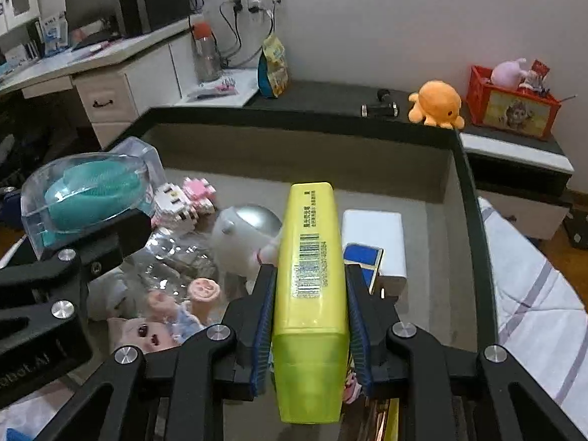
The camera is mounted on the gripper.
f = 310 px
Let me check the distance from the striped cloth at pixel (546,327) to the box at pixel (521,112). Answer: Around 38.6 in.
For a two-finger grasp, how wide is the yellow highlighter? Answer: Around 0.9 in.
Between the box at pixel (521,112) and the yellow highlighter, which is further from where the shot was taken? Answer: The box.
